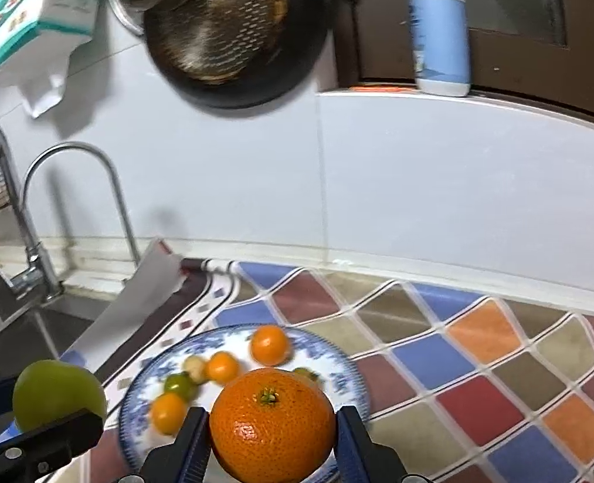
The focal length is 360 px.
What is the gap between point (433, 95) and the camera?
1.111 ft

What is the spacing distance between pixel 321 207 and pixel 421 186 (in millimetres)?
119

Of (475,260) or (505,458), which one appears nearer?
(505,458)

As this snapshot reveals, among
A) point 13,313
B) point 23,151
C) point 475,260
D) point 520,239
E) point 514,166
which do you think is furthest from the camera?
point 23,151

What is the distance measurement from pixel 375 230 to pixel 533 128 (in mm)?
217

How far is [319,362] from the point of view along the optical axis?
0.326 m

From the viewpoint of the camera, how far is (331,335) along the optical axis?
0.378 m

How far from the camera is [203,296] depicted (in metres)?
0.470

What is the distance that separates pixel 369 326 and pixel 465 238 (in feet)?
0.487

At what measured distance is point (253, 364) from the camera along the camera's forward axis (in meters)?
0.335

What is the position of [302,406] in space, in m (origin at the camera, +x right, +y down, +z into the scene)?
(0.002, 0.048, 0.099)

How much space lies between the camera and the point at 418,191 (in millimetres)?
375

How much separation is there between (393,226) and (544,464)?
11.38 inches

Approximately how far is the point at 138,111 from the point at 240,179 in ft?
0.603

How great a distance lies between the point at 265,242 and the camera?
469mm

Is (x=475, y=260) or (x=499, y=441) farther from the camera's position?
(x=475, y=260)

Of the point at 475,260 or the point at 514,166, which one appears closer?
the point at 514,166

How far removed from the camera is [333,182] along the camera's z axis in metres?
0.406

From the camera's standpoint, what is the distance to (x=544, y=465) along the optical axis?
20.0 cm

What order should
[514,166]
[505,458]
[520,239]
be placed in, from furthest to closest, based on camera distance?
1. [520,239]
2. [514,166]
3. [505,458]

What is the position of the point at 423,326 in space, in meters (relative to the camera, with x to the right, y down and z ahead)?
(0.142, 0.089, 0.378)

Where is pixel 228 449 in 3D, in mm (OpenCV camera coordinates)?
(-20, 60, 92)

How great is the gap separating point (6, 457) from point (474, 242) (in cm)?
42.6
